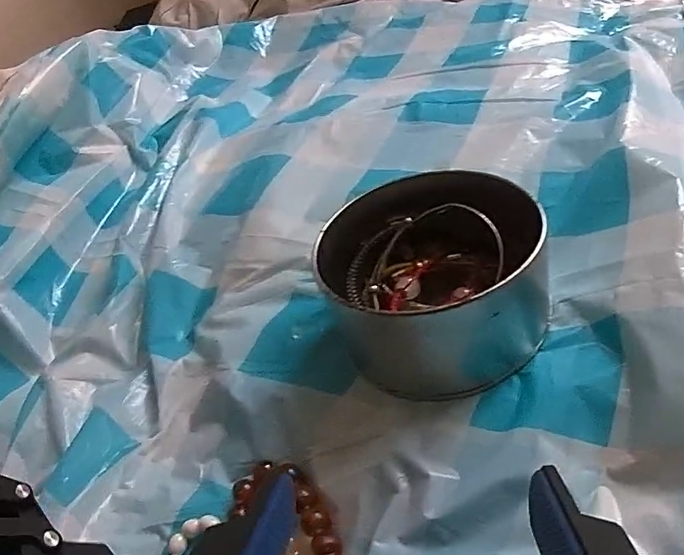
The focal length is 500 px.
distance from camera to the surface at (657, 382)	5.9 in
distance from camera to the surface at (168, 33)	22.0 in
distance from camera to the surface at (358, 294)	8.8 in
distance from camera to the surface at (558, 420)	6.5 in
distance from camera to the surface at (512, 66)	14.9 in
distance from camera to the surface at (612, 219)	8.4 in
